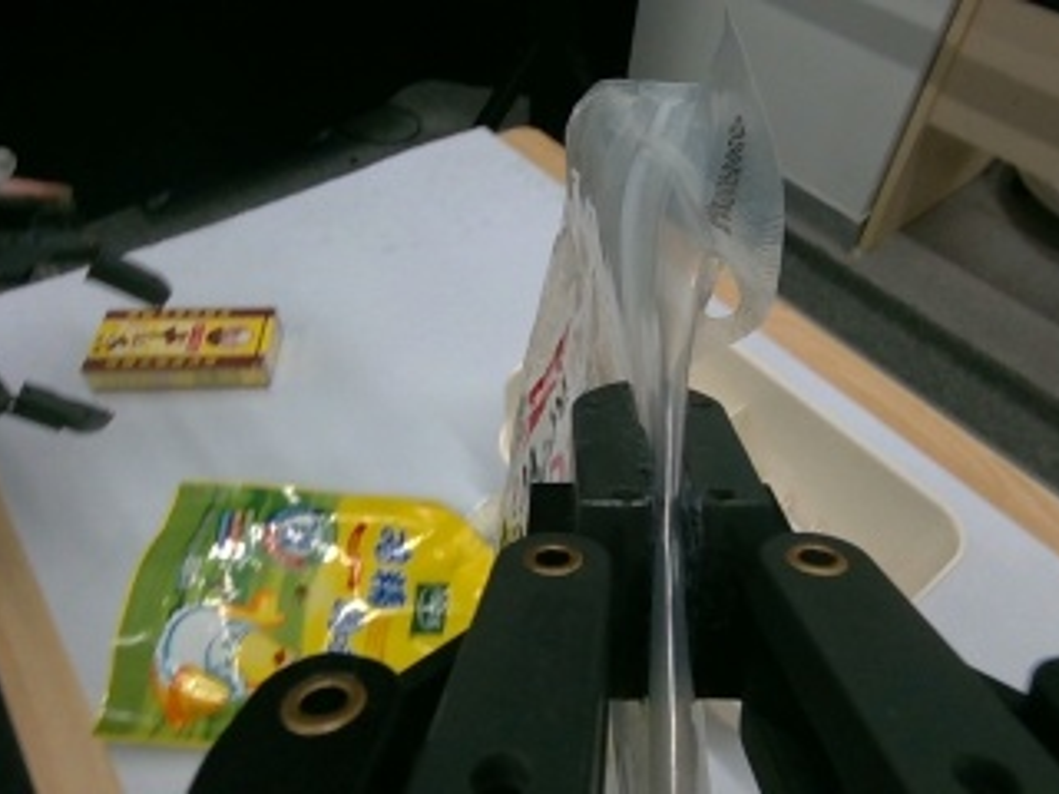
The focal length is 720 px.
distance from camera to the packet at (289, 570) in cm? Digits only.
40.2
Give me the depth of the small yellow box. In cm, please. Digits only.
50.0
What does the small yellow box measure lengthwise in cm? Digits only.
12.6
